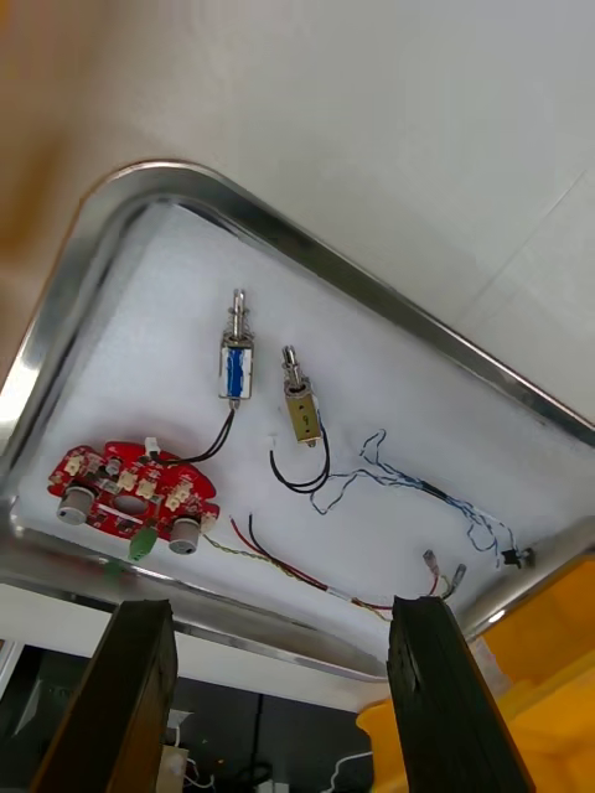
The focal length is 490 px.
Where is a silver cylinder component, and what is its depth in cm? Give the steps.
Position in the image: (74, 504)
Opposite edges: (69, 523), (82, 486)
Size in the image = √((82 − 69)² + (523 − 486)²) = 39 px
Physical size ≈ 2.0 cm
Depth = focal length × physical size ÷ size in the image = 490 × 2.0 ÷ 39 = 25.1 cm
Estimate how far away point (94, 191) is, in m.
0.169
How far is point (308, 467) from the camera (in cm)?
28.4
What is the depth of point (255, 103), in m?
0.187
